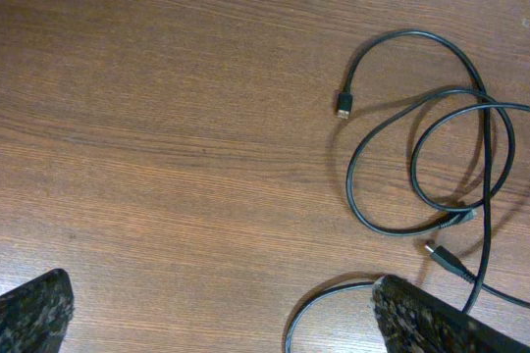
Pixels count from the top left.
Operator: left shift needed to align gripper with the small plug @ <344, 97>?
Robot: no
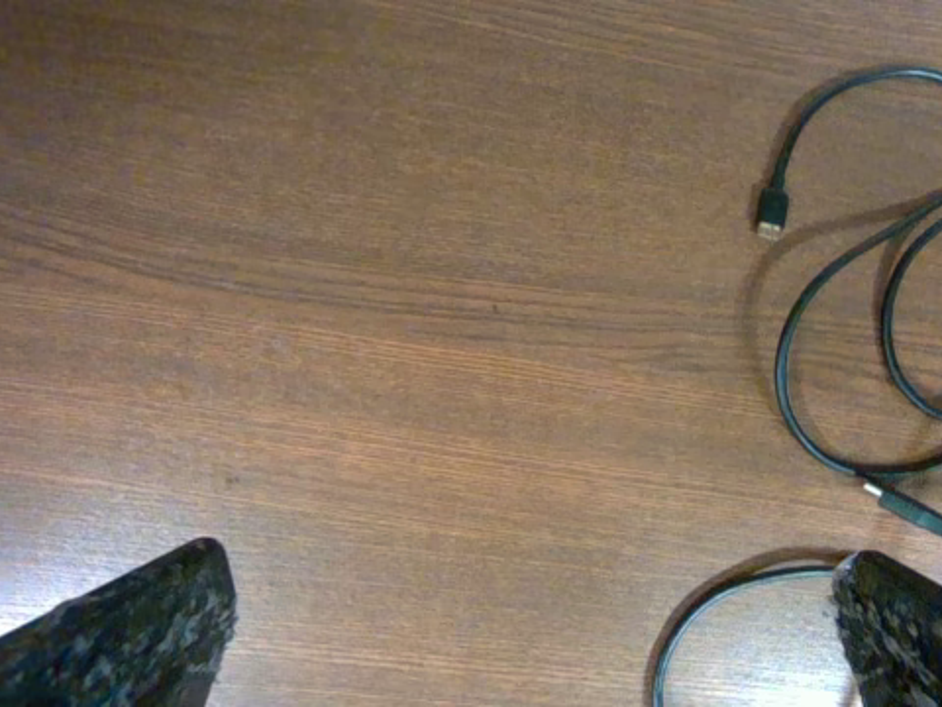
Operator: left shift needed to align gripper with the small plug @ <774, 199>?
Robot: no
